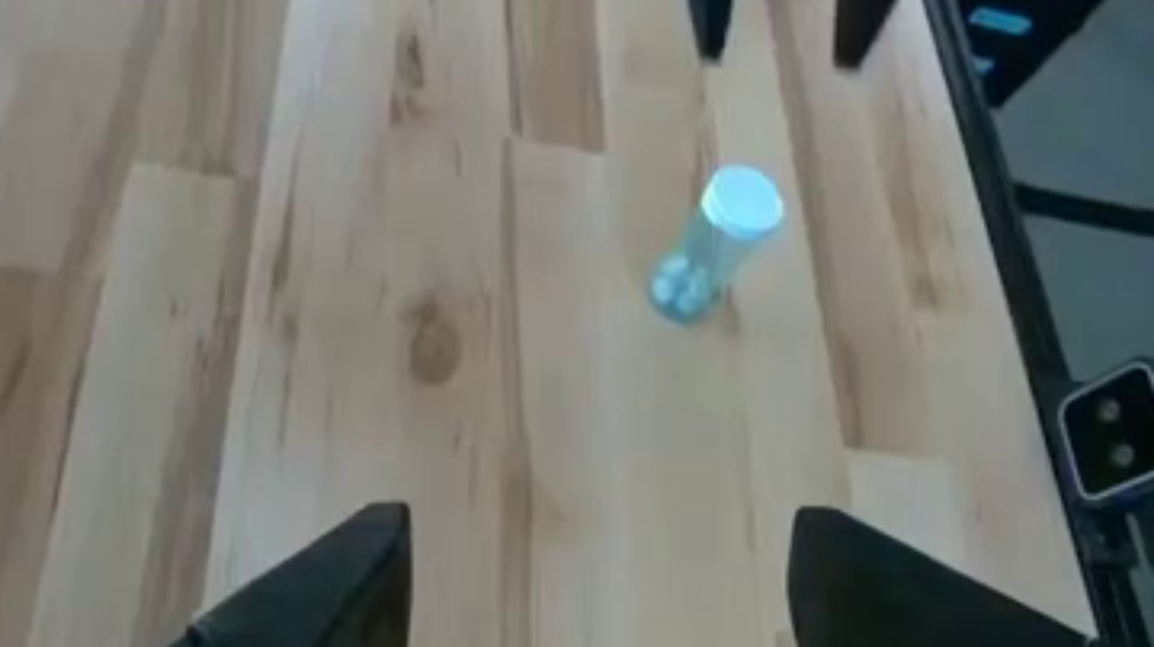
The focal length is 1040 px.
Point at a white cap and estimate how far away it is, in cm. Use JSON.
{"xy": [745, 203], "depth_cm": 34.6}
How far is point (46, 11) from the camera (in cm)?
37.7
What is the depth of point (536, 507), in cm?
34.0
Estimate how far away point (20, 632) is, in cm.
27.9
